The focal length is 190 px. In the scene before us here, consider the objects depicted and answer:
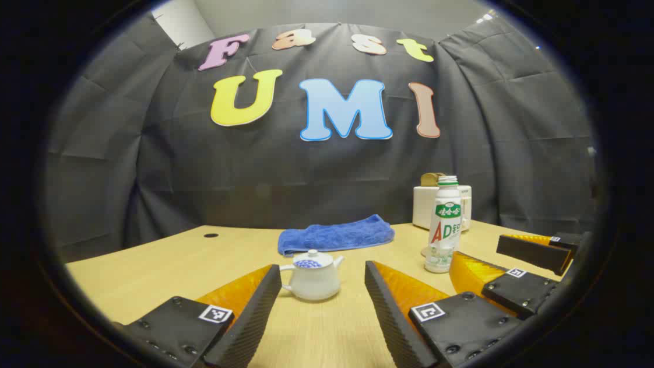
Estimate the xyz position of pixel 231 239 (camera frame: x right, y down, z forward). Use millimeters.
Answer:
(-328, 219, 562)

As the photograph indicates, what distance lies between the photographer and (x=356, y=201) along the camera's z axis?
0.71 metres

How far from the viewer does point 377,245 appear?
1.652ft

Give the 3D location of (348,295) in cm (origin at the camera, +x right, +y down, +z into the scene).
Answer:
(3.6, 20.6, 25.5)

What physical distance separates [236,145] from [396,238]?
0.69 meters

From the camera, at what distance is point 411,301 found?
76mm

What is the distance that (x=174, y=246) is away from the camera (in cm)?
42.0

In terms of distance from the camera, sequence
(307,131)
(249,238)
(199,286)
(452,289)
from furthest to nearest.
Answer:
1. (307,131)
2. (249,238)
3. (199,286)
4. (452,289)

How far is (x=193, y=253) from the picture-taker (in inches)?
15.53

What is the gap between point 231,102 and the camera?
0.66 metres

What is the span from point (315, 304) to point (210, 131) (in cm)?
77.5

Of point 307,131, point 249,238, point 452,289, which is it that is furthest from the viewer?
point 307,131

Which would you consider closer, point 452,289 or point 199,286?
point 452,289

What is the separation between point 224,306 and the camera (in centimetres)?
7.0

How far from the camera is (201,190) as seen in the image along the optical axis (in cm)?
67.5

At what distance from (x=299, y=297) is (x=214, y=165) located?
660mm

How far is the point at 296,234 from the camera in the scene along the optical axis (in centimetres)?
56.0

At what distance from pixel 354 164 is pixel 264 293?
639 millimetres

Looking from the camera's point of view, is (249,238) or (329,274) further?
(249,238)

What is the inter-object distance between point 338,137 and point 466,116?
2.350ft

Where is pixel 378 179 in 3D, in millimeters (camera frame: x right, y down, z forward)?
(195, -20, 705)

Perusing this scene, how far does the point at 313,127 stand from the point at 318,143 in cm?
7.2

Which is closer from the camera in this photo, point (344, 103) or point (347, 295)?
point (347, 295)
